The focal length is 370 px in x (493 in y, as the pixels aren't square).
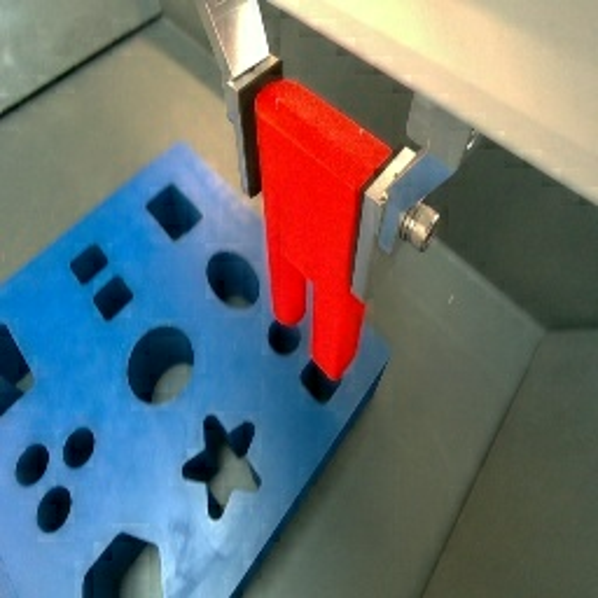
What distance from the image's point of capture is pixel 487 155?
0.910 feet

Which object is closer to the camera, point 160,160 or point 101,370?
point 101,370

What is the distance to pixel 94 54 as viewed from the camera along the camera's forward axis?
45.6cm

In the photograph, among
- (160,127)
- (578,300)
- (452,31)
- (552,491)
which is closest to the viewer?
(452,31)

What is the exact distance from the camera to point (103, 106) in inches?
16.55

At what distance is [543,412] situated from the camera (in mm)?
255

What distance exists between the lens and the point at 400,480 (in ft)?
0.852

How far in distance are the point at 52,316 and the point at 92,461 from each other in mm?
88

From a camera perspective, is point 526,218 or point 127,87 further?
point 127,87

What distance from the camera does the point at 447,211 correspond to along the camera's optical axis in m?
0.325

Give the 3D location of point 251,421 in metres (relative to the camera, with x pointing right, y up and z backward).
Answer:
(-0.025, -0.057, -0.224)

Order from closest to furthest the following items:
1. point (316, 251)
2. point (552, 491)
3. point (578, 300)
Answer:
point (316, 251), point (552, 491), point (578, 300)

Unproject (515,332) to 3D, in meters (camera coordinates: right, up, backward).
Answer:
(0.190, -0.022, -0.308)

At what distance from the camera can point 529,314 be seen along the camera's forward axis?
31.1 cm

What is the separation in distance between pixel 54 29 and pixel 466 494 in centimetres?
55.8

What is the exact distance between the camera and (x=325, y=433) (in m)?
0.222

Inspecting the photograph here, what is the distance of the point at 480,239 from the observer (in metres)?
0.315

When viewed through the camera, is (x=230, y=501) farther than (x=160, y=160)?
No

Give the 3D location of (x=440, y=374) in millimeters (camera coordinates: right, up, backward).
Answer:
(119, -46, -292)

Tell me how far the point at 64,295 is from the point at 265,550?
7.48 inches

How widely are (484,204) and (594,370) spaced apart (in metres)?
0.118

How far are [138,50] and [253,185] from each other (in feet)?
1.367

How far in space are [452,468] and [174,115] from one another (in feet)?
1.269
